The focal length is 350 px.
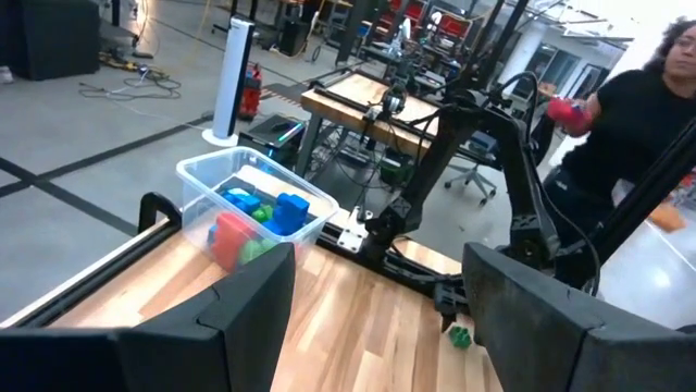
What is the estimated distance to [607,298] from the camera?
9.009ft

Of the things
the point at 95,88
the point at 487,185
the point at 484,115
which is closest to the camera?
the point at 484,115

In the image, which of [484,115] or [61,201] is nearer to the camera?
[484,115]

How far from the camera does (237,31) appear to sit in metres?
2.40

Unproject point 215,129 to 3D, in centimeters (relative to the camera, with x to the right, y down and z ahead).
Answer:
(-105.5, -54.9, 276.0)

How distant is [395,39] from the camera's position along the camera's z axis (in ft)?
9.94

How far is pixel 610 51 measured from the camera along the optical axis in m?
4.26

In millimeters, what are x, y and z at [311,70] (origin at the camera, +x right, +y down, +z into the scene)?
(-577, -1920, 5254)

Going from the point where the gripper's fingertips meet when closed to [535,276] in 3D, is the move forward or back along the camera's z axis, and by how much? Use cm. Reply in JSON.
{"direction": "back", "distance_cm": 2.9}

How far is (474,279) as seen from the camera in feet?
0.32

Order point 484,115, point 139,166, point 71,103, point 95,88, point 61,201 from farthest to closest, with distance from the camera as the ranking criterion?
1. point 95,88
2. point 71,103
3. point 139,166
4. point 61,201
5. point 484,115

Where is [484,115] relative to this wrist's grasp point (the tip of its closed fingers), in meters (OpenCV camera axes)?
(0.205, -0.152, 0.454)

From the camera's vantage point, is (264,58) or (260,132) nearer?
(260,132)

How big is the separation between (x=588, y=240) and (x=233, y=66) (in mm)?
2498

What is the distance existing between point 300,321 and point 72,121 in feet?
8.75

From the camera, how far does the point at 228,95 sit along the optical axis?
102.97 inches

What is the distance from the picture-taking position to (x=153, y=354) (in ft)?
0.14

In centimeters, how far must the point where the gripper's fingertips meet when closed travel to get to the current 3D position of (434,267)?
78.1

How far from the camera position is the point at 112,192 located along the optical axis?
1959mm

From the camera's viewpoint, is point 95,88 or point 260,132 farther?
point 95,88

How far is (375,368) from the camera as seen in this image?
0.57 metres

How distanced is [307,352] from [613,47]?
534.1cm

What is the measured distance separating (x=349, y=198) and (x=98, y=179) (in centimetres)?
154.7

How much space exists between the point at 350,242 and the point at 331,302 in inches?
6.84

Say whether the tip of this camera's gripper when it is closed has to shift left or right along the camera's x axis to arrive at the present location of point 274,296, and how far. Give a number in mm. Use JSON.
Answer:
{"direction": "left", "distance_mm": 29}

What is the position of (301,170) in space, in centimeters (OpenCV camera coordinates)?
(-27.3, -16.1, 198.8)

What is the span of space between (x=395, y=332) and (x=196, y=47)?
512.5 cm
